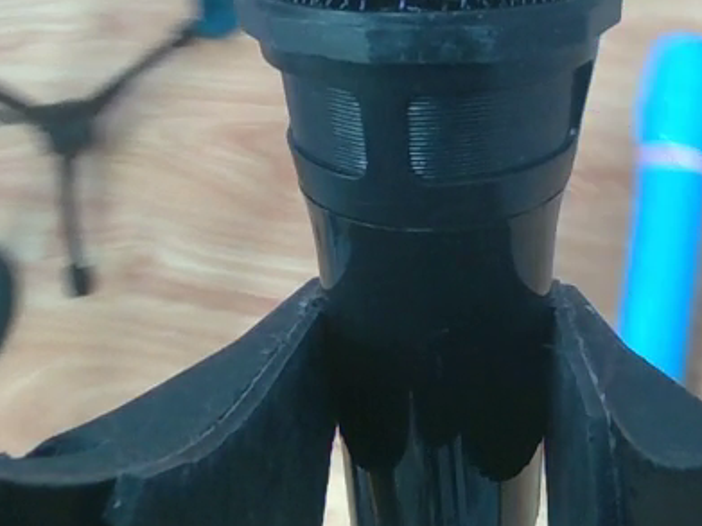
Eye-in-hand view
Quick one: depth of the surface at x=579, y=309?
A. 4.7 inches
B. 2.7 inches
A. 4.7 inches
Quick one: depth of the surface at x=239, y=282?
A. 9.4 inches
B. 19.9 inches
B. 19.9 inches
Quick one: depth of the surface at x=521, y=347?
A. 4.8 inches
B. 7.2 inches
A. 4.8 inches
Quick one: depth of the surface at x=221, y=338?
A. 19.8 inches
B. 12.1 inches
A. 19.8 inches
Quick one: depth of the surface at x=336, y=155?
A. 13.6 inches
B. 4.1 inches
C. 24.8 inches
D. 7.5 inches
B. 4.1 inches
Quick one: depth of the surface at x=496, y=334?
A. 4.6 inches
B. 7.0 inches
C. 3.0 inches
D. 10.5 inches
A. 4.6 inches
